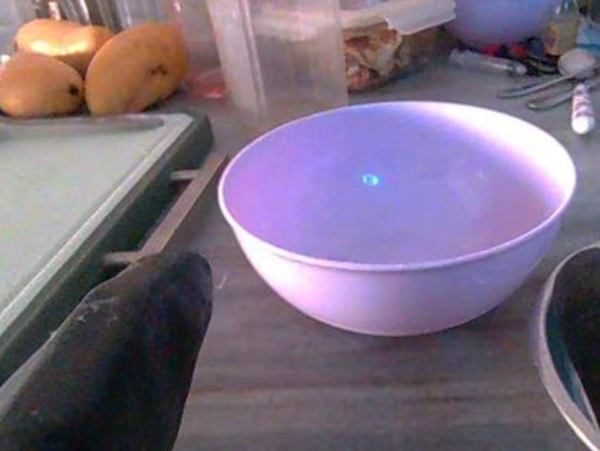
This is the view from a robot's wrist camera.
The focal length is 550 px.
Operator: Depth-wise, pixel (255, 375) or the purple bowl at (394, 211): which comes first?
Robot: pixel (255, 375)
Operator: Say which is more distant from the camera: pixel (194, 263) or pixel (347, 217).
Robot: pixel (347, 217)
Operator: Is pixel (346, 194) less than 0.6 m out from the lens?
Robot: yes
